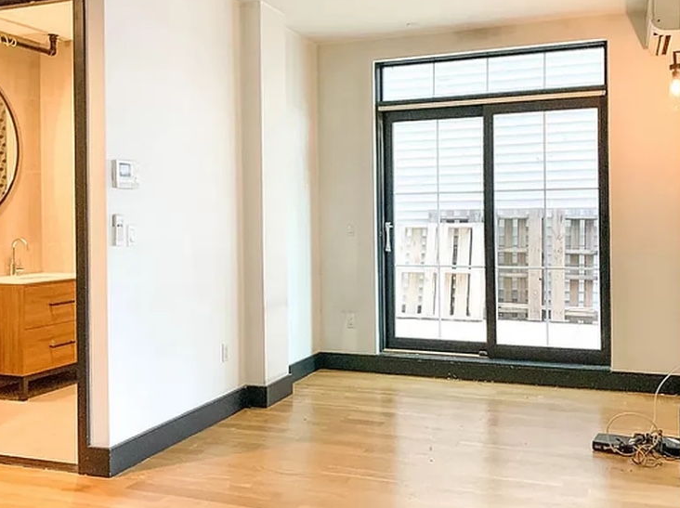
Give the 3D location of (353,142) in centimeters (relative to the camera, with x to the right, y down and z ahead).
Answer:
(11, -93, 583)

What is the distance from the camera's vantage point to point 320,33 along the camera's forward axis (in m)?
5.55

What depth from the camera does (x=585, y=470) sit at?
11.5 feet

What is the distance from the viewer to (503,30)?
528 cm

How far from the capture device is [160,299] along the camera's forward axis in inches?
154

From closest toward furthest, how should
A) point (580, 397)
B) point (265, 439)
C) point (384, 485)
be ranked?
point (384, 485) → point (265, 439) → point (580, 397)

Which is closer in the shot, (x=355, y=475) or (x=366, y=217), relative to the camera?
(x=355, y=475)

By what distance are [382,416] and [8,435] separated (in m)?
2.25

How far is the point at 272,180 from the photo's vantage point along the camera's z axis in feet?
15.9

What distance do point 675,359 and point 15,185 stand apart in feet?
17.4

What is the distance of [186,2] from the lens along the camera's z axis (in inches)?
161

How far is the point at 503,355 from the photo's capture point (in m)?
5.52

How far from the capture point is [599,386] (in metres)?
5.12

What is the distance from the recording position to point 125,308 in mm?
3631

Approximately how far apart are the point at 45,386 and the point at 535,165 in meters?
4.17

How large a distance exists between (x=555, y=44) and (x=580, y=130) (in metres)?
0.67

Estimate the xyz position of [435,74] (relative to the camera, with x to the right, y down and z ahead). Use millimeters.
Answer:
(773, -1455, 5626)

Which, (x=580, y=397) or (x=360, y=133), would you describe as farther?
(x=360, y=133)

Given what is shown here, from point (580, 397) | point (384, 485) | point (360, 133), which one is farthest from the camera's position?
point (360, 133)

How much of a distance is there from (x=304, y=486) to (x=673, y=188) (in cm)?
331

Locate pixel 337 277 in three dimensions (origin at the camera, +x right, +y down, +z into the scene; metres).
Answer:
(-0.02, 0.19, 5.94)

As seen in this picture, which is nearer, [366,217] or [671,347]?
[671,347]

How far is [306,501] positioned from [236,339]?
1691 millimetres
